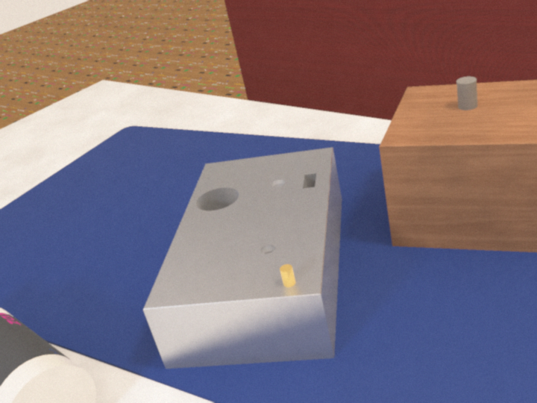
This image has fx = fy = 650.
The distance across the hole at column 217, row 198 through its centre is 3 centimeters.
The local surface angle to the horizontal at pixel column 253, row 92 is 90 deg.
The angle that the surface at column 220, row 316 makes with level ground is 90 deg.
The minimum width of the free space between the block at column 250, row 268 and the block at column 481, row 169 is 4 centimeters.
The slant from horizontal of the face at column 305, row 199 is 0 deg.
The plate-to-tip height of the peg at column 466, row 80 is 2 centimeters.
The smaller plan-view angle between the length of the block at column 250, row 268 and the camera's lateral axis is 83 deg.
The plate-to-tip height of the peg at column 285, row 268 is 1 centimeter.
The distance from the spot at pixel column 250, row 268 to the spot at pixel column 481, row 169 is 15 centimeters.
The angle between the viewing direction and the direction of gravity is 61 deg.
